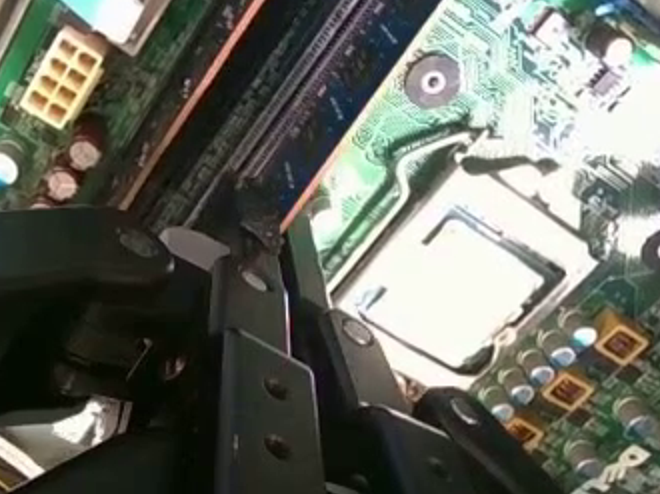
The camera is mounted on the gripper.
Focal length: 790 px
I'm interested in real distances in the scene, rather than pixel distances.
As the crow flies, the spot at column 407, row 79 to the spot at column 559, row 257 is 0.06 meters.
Between the spot at column 407, row 79 and the spot at column 161, row 367, the object deeper in the scene is the spot at column 407, row 79.
As the crow flies, the spot at column 435, row 249 to the spot at column 459, row 161 is 0.02 meters.
